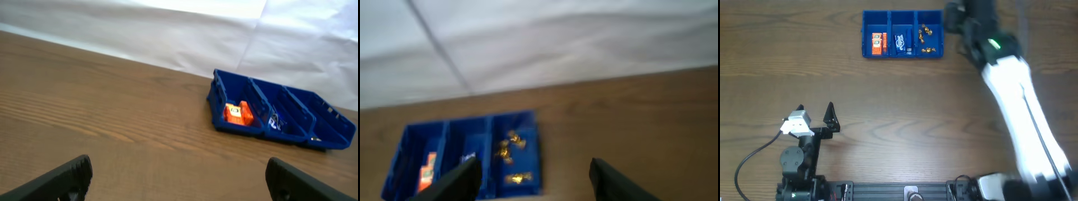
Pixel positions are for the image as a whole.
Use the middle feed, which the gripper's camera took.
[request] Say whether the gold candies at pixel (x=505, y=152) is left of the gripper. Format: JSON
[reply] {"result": true}
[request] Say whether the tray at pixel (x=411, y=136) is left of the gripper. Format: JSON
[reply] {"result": true}
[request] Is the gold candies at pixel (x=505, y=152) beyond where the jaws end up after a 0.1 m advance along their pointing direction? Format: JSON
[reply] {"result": true}
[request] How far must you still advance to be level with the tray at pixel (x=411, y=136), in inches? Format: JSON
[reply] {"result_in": 9.3}
